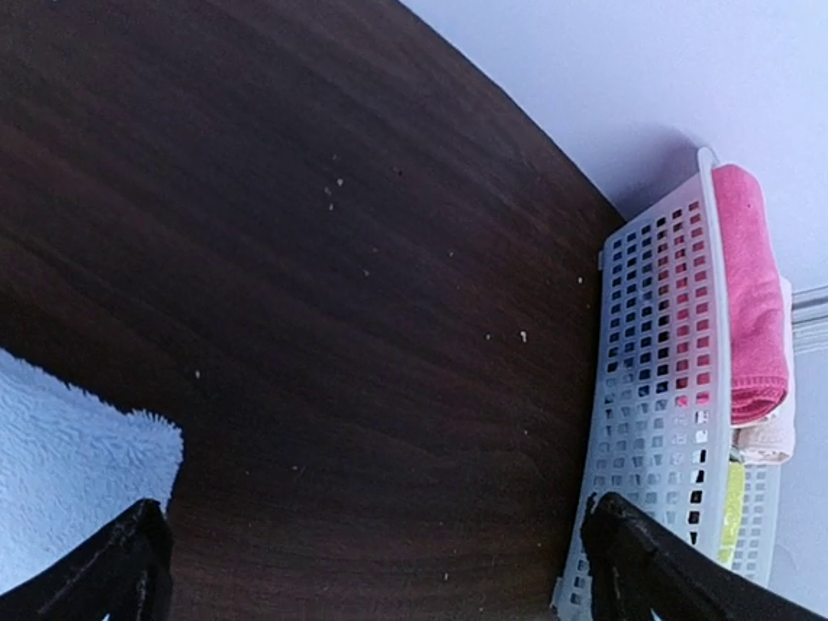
Question: Robot, is the towel seen at 19,462 under 62 millimetres from your finger tips?
(a) Yes
(b) No
Answer: (b)

Question: Give the horizontal offset in the image from the fingertips to the basket seen at 659,448.
(a) left: 154 millimetres
(b) right: 154 millimetres
Answer: (b)

Question: Tell me whether the jaws would still fall short of the basket seen at 659,448 once pushed 50 millimetres along their axis.
(a) Yes
(b) No
Answer: (a)

